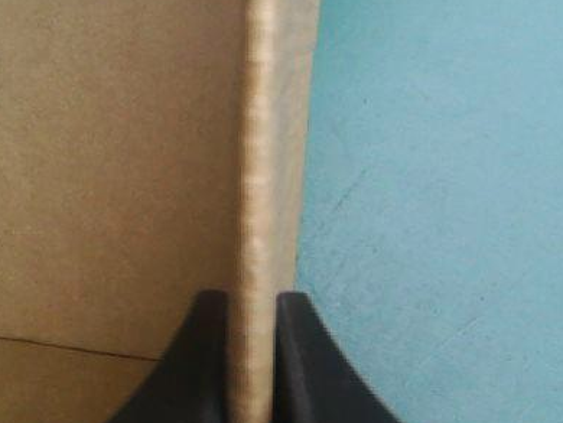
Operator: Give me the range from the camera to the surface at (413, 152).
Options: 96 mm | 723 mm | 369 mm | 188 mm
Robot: 369 mm
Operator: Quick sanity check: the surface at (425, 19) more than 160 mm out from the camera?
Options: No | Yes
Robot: Yes
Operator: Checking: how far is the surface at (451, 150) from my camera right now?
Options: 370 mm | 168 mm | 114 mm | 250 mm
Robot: 370 mm
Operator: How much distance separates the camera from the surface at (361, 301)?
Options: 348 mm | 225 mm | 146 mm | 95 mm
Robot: 348 mm
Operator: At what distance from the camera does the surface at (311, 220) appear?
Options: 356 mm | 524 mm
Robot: 356 mm
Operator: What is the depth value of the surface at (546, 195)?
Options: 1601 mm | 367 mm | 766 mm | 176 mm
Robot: 367 mm
